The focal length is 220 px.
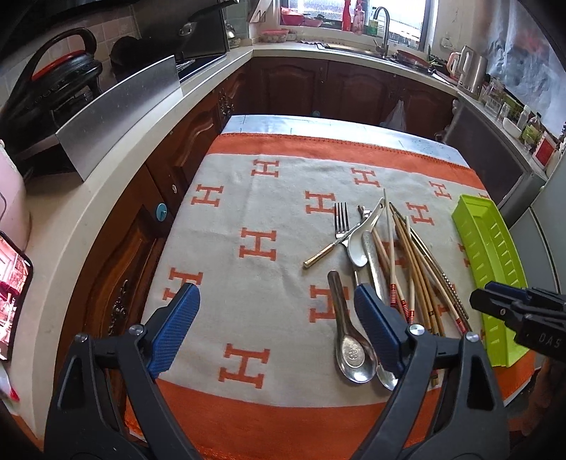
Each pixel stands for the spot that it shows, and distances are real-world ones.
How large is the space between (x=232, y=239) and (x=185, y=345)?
5.86 inches

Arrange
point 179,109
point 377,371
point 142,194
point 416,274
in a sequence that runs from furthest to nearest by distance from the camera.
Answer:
point 179,109 → point 142,194 → point 416,274 → point 377,371

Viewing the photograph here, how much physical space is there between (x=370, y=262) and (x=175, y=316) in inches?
9.37

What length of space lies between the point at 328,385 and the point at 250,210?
0.25m

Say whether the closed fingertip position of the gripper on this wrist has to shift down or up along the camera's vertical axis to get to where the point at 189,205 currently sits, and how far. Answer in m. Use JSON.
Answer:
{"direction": "up", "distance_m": 0.062}

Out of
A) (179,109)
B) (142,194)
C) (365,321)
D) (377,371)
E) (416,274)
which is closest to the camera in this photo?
(365,321)

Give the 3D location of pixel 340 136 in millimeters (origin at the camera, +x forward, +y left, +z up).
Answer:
(444, -140, 192)

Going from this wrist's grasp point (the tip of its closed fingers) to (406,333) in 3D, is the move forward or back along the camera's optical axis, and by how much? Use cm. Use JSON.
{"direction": "back", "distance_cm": 6.1}

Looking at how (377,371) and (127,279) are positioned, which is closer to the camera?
(377,371)

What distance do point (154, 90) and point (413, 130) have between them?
1.21 m

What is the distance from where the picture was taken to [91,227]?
0.20m

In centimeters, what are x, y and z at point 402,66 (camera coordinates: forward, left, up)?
(76.9, -64.6, 80.9)

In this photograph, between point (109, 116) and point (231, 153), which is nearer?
point (109, 116)

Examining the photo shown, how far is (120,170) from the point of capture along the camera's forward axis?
242 millimetres

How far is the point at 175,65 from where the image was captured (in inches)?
14.56

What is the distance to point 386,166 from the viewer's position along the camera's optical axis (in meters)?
0.38

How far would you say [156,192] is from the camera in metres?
0.37

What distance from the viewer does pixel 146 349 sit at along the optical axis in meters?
0.06

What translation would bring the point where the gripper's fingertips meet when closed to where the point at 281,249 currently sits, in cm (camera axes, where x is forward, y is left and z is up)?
(14.2, -0.5, 0.0)

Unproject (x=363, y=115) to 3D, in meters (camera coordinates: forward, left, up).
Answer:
(0.959, -0.444, 0.551)

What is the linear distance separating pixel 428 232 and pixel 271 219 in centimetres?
25.3

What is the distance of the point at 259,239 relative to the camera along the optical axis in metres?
0.28

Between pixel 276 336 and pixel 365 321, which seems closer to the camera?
pixel 365 321

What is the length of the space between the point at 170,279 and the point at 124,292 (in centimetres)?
14.0

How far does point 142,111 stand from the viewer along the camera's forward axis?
0.32 meters

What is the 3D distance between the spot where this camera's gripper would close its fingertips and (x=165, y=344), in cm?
7.7

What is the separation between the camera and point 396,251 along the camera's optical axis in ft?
0.88
